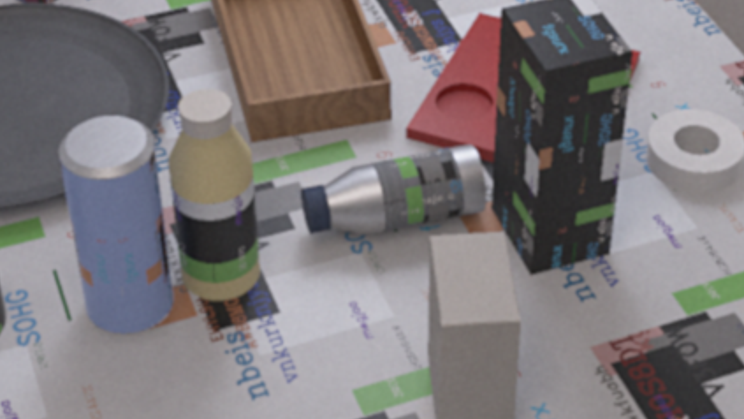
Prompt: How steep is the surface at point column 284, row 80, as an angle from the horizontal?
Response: about 0°

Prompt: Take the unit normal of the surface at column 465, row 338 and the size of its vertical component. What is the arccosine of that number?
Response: about 90°

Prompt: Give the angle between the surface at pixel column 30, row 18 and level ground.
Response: about 27°

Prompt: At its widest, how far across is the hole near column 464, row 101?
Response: about 0.041 metres

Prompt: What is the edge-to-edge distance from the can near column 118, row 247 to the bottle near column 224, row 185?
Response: about 0.009 metres

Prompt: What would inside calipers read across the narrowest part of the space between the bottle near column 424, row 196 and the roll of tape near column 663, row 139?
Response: about 0.126 metres

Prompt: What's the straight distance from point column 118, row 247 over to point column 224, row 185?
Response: about 0.070 metres

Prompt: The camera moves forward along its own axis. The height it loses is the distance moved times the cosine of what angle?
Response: about 47°

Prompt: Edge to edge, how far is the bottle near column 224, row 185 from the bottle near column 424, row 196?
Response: about 0.035 metres

